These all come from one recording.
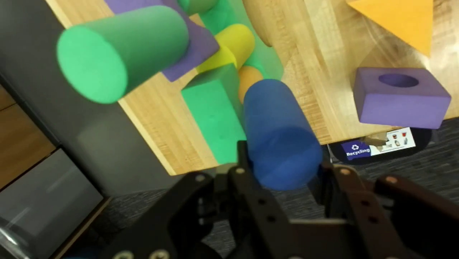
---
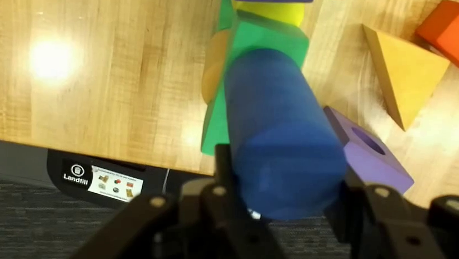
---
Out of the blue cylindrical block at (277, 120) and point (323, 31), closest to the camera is the blue cylindrical block at (277, 120).
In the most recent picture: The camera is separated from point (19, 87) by 0.407 metres.
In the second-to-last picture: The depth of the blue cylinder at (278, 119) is 0.156 metres.
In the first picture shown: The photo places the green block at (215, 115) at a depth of 0.206 metres.
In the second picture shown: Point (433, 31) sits 0.364 metres from the camera.
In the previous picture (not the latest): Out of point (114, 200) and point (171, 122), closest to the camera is point (171, 122).
